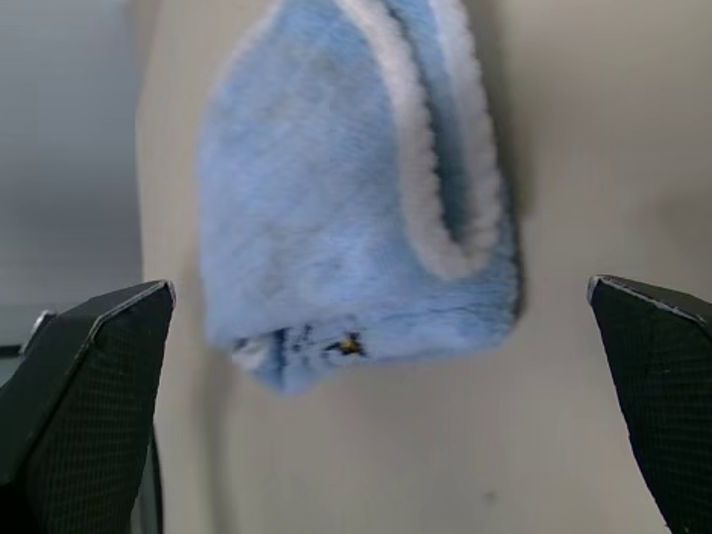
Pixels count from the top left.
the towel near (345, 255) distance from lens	168 mm.
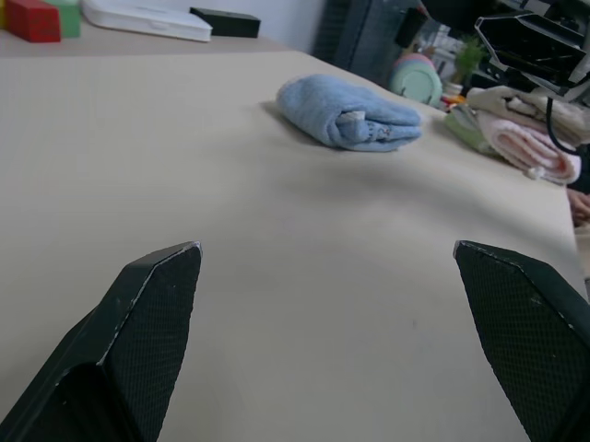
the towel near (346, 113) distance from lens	394 mm.
